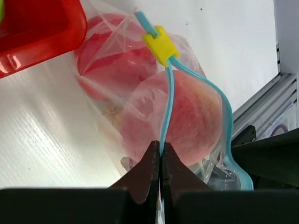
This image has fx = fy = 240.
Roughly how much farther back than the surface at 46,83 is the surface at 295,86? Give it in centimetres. The additional distance from the camera to the surface at 295,86, beyond the surface at 46,83, is 33.8 centimeters.
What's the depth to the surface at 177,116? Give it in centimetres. Measured from the camera, the surface at 177,116 is 16.2 centimeters away.
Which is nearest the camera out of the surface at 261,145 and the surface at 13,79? Comparing the surface at 261,145 with the surface at 13,79, the nearer to the camera is the surface at 261,145.
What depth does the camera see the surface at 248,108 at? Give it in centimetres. The z-distance from the camera to the surface at 248,108 is 48.4 centimeters.
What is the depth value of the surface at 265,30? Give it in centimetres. Measured from the camera, the surface at 265,30 is 46.5 centimeters away.
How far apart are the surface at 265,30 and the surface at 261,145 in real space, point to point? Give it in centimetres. The Euclidean distance from the surface at 265,30 to the surface at 261,145 measures 40.4 centimeters.
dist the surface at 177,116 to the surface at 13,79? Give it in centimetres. The Euclidean distance from the surface at 177,116 to the surface at 13,79 measures 16.1 centimeters.
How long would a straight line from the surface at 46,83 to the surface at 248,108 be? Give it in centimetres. Between the surface at 46,83 and the surface at 248,108, the distance is 38.9 centimeters.
